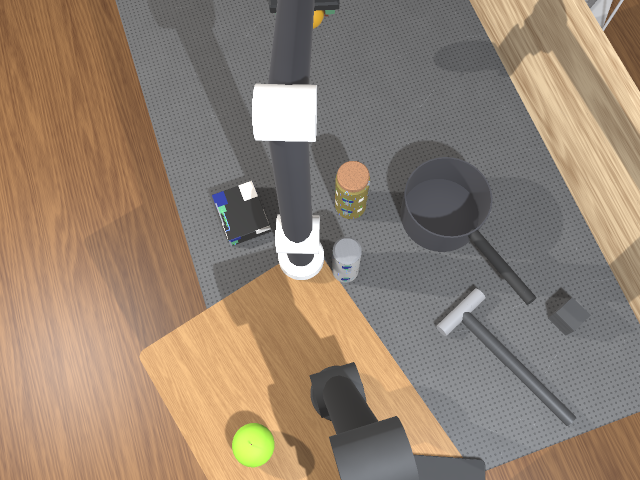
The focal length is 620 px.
I want the one farther from the camera, the surface at (419, 457) or the surface at (402, 436). Reply in plain English.
Probably the surface at (419, 457).

How much distance separates the camera from the can at (346, 259)? Reply in plain English.
I'd say 112.5 cm.

Where along the depth axis is the surface at (349, 250), counting from the camera? Reply in plain English.
That's 113.1 cm.

Please tell me the depth of the jar at (352, 189) as seen from the camera. Reply in plain English.
That's 115.4 cm.

Between the surface at (315, 93) and the hammer at (502, 352), which is nearer the lens? Reply in plain English.
That's the surface at (315, 93).

Where along the depth axis is the box at (241, 213), counting from the camera? Reply in plain English.
126.4 cm, roughly.

How far off is the surface at (339, 462) from whoever took this picture? Reply in plain English.
Looks like 67.3 cm.

depth of the surface at (321, 47)
Reply in plain English.
Roughly 143.4 cm.

